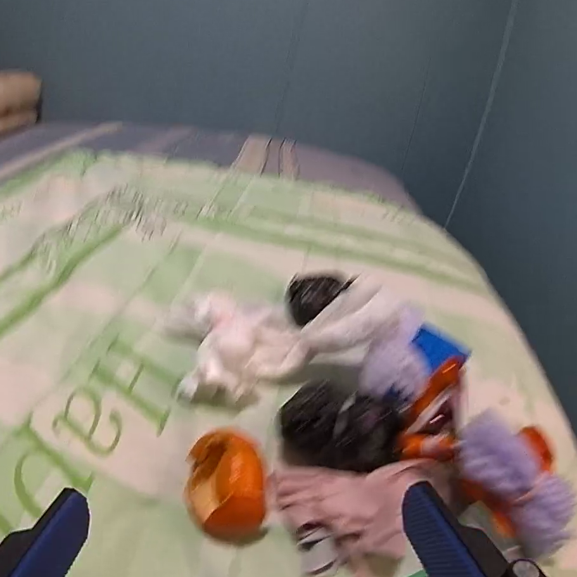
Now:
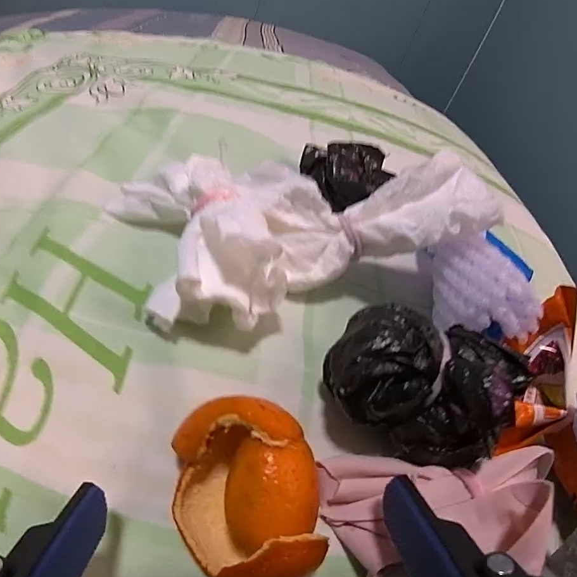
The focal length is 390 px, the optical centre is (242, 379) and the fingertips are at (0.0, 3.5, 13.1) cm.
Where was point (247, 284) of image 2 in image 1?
[238, 375]
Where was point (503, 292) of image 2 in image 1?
[403, 366]
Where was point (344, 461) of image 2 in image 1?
[288, 470]
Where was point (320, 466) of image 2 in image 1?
[273, 473]
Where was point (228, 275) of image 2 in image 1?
[225, 369]
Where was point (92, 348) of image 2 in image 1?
[146, 408]
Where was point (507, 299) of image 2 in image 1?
[404, 371]
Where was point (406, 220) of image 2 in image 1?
[338, 330]
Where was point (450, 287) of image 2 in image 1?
[366, 369]
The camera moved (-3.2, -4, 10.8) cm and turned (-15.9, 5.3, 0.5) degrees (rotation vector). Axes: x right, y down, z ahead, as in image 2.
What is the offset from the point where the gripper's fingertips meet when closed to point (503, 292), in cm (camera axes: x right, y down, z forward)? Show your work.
In image 1: (403, 366)
Lens distortion: too large to triangulate
Estimated depth ≈ 14.1 cm
Right of the camera ≈ 11.5 cm
Down from the camera ≈ -3.9 cm
From the fingertips = (right, down, depth) − fingertips = (11.5, -3.9, 14.1) − (0.0, 3.5, 13.1) = (11.5, -7.4, 1.0) cm
Between the fingers? no
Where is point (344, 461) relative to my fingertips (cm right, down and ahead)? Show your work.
In image 1: (288, 470)
Lens distortion: small
With the camera's turn undone = (288, 470) rotated by (15.9, -5.3, -0.5) degrees = (251, 360)
Shift in y = 360 − 461 = -101 px
Pixels from centre = 360 − 379 = -19 px
Depth = (focal length × move down − pixels from centre × move ahead) / shift = (390 × (-4) − (-19) × 10.8) / (-101) = (-1560 − (-205.2)) / (-101) = -1354.8 / (-101) = 13.4 cm
Right of the camera ≈ 3.7 cm
Down from the camera ≈ 2.9 cm
From the fingertips = (right, down, depth) − fingertips = (3.7, 2.9, 13.4) − (0.0, 3.5, 13.1) = (3.7, -0.6, 0.3) cm
Between the fingers? maybe
